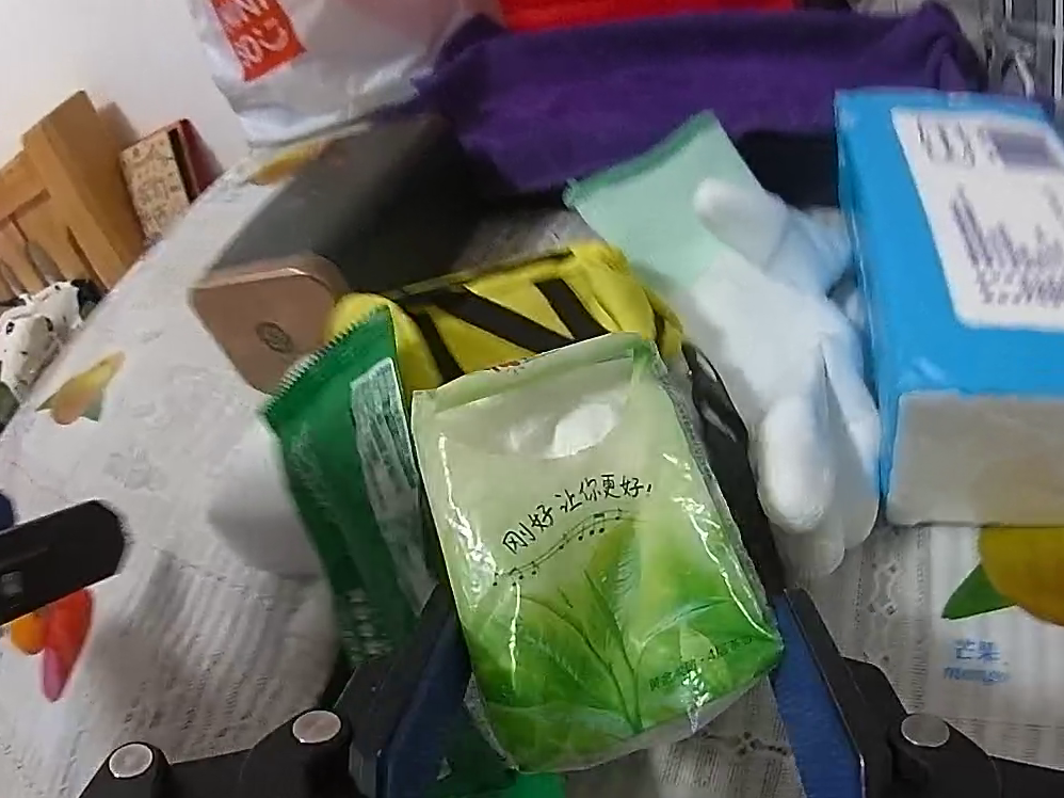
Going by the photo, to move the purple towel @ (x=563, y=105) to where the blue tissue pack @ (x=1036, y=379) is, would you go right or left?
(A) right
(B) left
(A)
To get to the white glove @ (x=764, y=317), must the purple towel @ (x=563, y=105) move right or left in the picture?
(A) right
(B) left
(A)
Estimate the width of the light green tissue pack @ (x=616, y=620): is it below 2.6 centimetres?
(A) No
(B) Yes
(A)
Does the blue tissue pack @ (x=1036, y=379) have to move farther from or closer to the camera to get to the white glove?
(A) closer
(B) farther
(B)
